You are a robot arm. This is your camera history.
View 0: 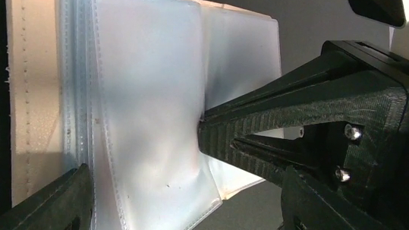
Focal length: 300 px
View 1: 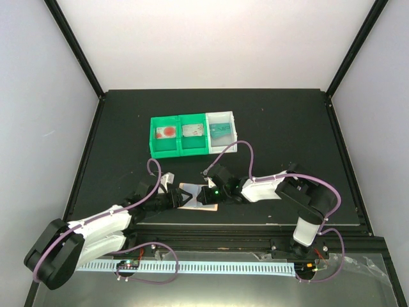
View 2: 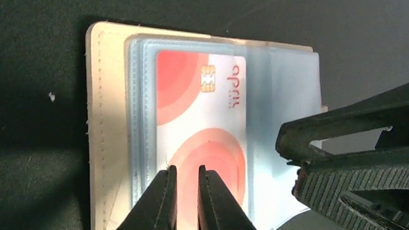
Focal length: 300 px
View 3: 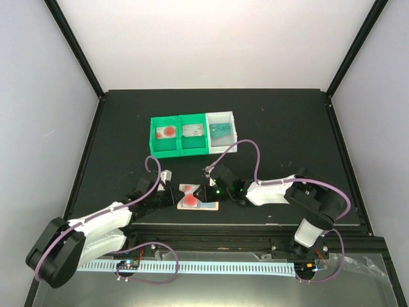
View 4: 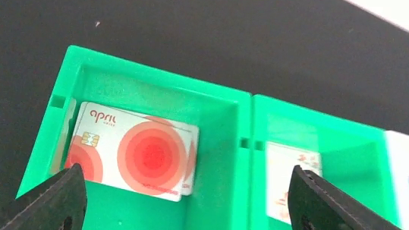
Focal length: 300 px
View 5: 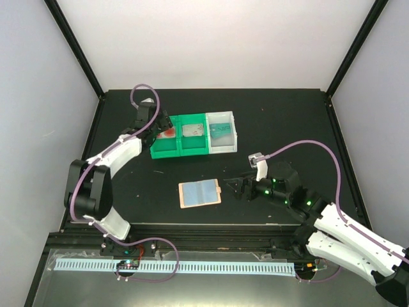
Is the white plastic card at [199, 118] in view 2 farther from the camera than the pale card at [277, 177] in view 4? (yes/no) no
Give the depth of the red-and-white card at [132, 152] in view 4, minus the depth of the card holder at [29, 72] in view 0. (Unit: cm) 13.6 cm
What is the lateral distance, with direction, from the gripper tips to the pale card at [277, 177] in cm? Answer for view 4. right by 7.5 cm
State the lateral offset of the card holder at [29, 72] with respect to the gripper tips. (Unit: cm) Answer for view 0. left by 4.6 cm
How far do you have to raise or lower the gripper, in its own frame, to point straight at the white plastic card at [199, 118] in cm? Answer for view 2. up by 0.4 cm
